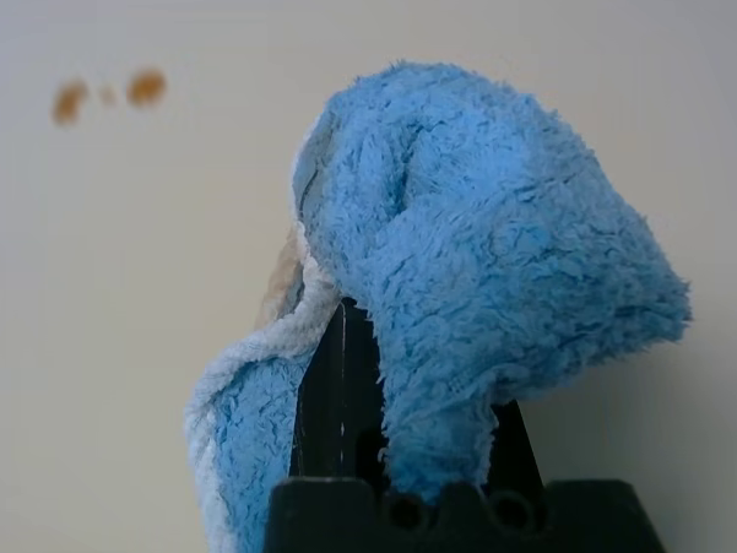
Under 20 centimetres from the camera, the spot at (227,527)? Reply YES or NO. YES.
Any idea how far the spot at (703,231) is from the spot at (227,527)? 171 millimetres.
